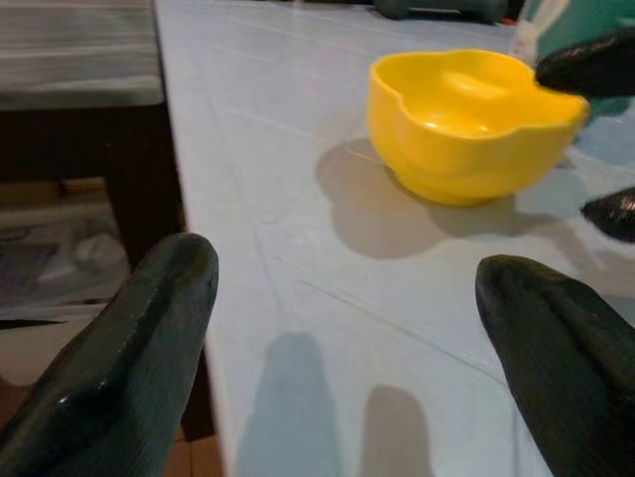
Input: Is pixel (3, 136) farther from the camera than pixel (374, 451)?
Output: yes
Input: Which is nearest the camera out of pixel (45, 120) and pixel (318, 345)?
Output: pixel (318, 345)
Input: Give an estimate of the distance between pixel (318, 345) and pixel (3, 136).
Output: 317 millimetres
